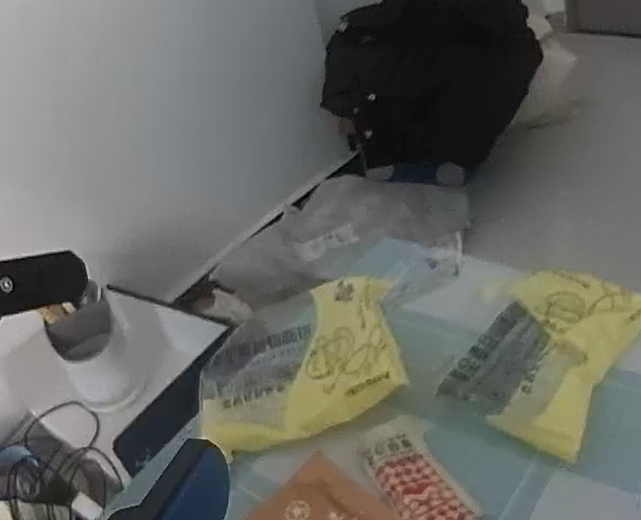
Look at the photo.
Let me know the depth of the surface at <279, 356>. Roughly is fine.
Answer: around 0.35 m
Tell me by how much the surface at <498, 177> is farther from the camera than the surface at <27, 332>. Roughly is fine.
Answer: around 0.43 m
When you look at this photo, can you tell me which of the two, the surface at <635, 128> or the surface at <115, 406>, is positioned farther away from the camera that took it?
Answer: the surface at <635, 128>
